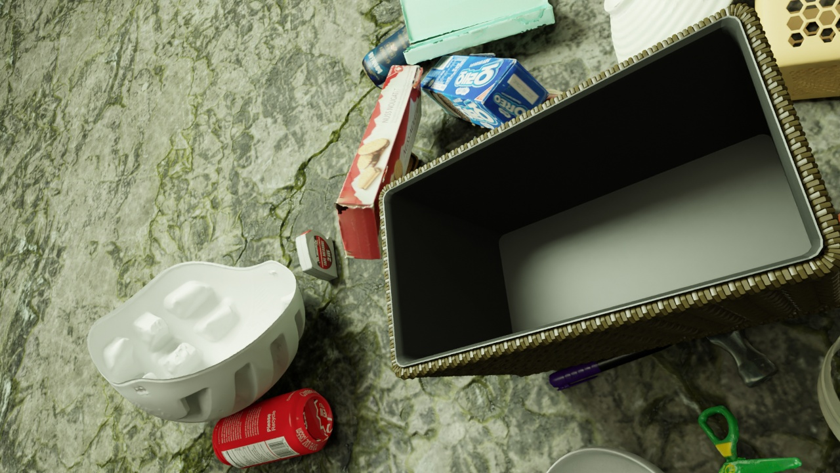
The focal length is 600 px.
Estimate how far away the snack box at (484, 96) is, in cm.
68.9
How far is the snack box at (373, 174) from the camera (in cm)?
66.7
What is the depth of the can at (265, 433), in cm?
73.6
